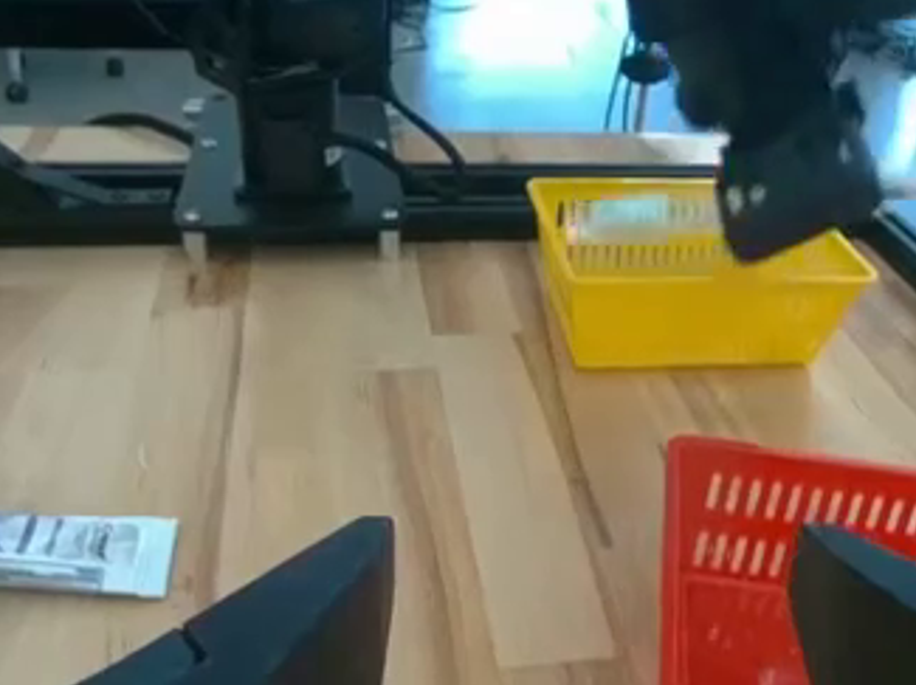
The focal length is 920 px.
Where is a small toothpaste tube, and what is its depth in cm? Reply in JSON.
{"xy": [12, 553], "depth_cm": 30.3}
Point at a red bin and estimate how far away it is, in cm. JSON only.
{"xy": [751, 630], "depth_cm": 32.0}
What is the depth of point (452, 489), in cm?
36.9
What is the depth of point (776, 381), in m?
0.45
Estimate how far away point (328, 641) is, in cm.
8.0
